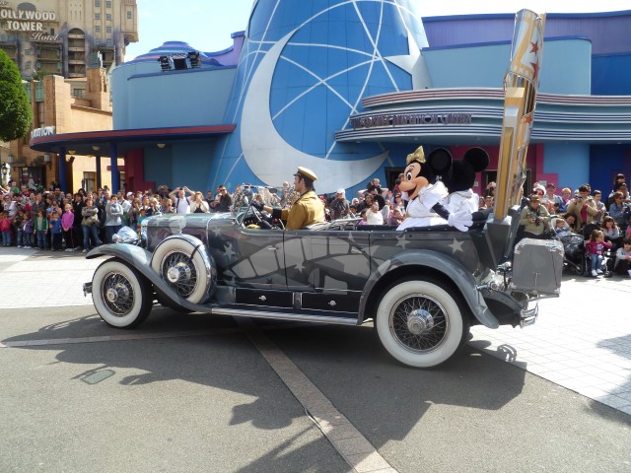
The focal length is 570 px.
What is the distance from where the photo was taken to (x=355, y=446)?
148 inches

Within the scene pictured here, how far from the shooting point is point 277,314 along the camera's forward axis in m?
5.76

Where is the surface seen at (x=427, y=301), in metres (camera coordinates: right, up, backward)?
(1.04, -0.60, -5.30)

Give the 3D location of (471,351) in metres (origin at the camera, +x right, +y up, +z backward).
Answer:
(1.63, -1.19, -5.96)

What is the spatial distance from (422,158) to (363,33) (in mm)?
15657

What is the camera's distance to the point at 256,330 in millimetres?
6781

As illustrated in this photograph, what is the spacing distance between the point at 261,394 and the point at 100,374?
1540 mm

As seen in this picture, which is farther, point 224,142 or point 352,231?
point 224,142

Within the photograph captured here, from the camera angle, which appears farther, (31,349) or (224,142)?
(224,142)

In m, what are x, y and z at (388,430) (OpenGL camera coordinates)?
(0.51, -1.36, -4.02)

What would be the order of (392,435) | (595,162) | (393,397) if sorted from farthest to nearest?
(595,162) → (393,397) → (392,435)

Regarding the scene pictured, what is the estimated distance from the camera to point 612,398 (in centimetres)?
460

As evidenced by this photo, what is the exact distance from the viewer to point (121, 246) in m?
6.55

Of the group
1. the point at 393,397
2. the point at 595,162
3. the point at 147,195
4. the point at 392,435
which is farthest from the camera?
the point at 595,162

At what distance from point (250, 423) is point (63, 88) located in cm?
4284

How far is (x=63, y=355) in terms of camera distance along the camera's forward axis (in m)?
5.70

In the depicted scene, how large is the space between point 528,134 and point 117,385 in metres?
4.49

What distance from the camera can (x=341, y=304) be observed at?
5730 mm

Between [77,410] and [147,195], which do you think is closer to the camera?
[77,410]

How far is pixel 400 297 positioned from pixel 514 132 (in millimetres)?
1866

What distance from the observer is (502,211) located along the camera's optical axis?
5383mm

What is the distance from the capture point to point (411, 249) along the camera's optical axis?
547 cm

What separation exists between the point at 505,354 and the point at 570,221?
277 inches
